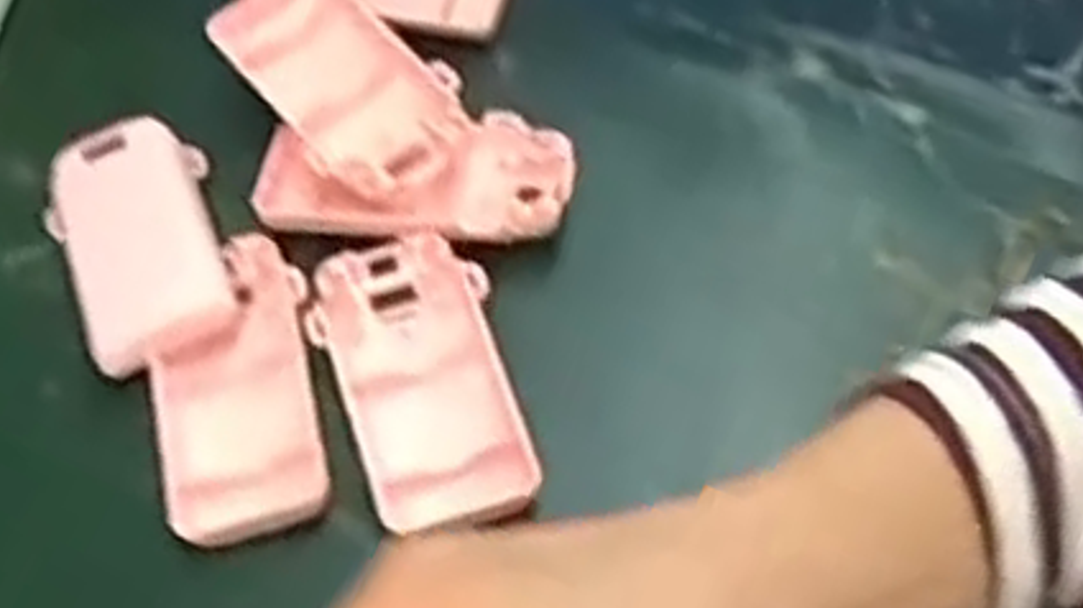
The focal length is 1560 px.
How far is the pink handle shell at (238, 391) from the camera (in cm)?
45.8
